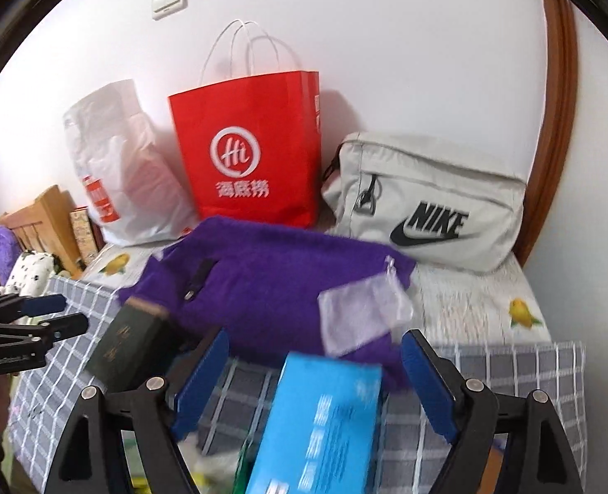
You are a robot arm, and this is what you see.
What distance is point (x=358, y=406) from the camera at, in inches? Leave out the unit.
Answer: 7
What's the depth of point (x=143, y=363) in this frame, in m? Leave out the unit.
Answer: 0.21
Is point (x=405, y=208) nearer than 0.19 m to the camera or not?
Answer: nope
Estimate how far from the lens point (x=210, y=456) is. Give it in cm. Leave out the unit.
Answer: 18
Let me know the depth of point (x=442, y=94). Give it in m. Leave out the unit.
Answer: 0.36
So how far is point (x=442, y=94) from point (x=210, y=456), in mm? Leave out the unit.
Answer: 631
